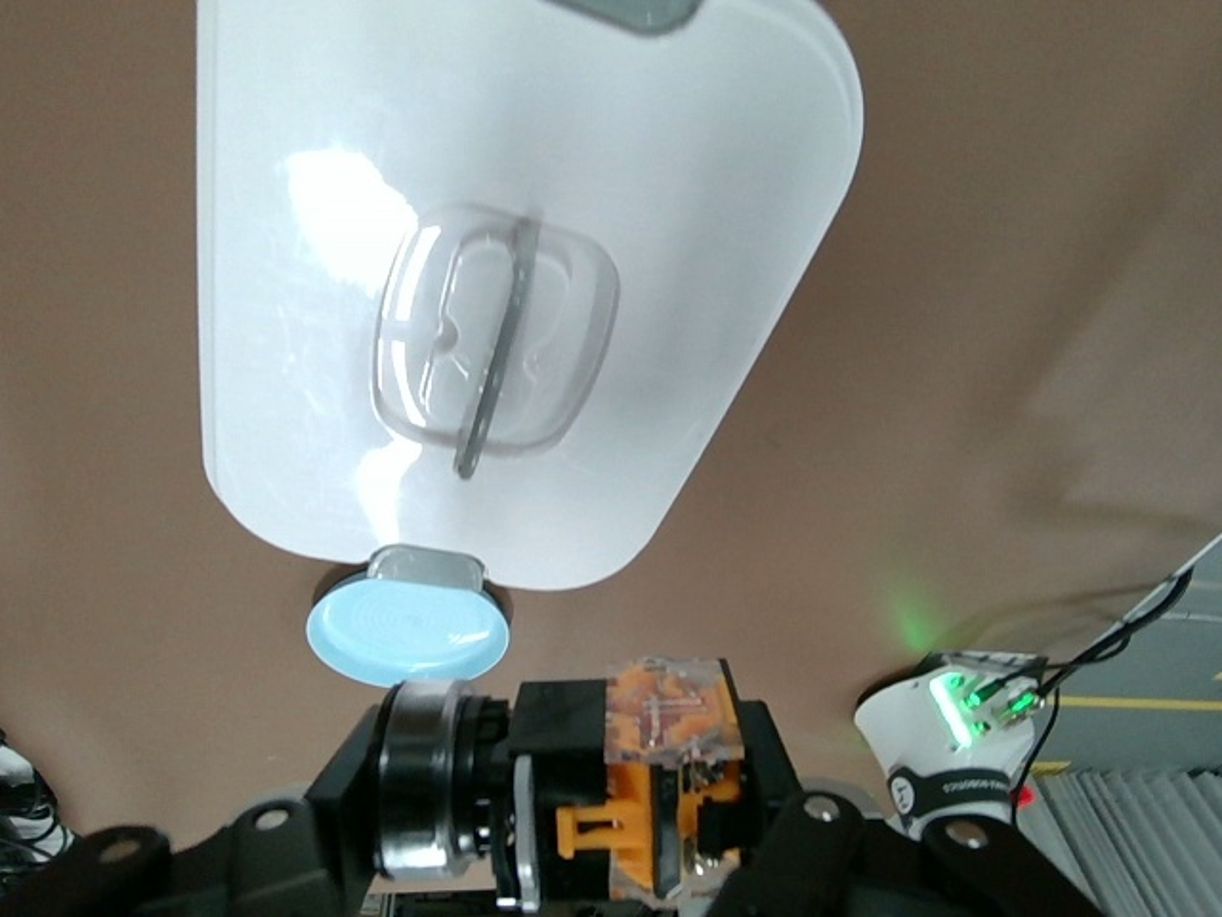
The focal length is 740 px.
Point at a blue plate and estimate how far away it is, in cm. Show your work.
Location: (411, 625)
Edges: (307, 622), (504, 649)
Size in pixels = sqrt((504 - 307)^2 + (649 - 622)^2) = 199 px
Physical size: about 18.6 cm
Distance from the camera = focal length * physical size / size in pixels = 740 * 18.6 / 199 = 69.2 cm
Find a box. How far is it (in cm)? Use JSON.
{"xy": [516, 287], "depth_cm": 30.5}
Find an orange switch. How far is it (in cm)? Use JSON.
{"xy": [659, 763], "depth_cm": 12.0}
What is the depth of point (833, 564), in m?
0.71
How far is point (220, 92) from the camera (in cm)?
24.6
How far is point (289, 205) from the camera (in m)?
0.27
